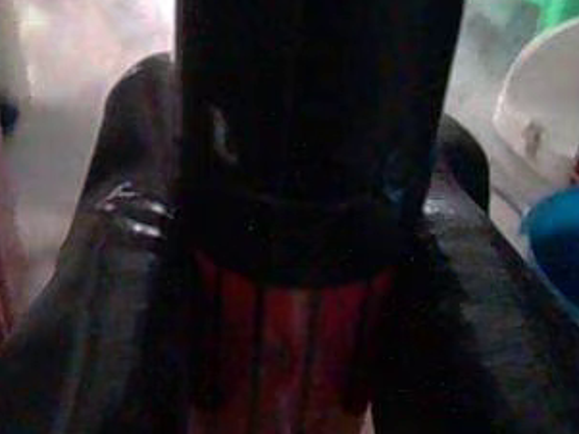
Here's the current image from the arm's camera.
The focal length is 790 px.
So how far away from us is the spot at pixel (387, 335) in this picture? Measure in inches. 3.2 inches
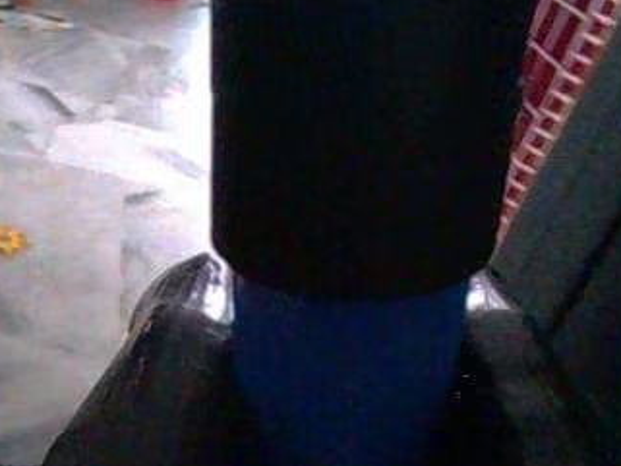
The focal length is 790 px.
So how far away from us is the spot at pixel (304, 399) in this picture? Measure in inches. 2.6 inches
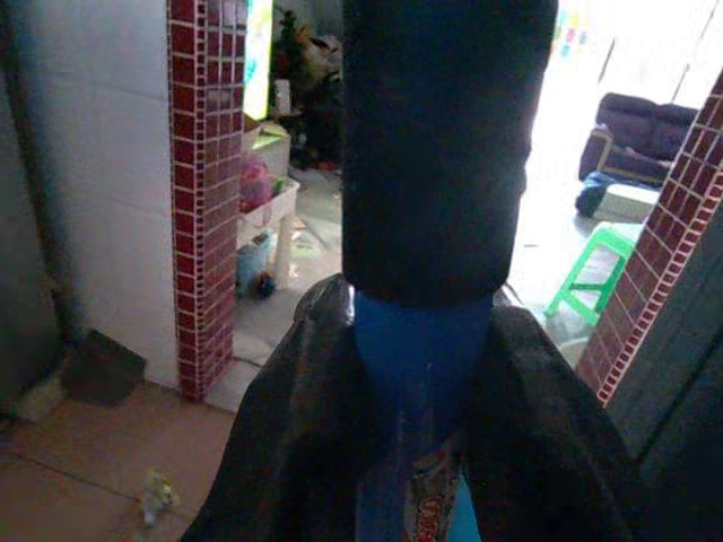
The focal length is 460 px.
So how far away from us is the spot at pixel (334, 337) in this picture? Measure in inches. 2.7 inches
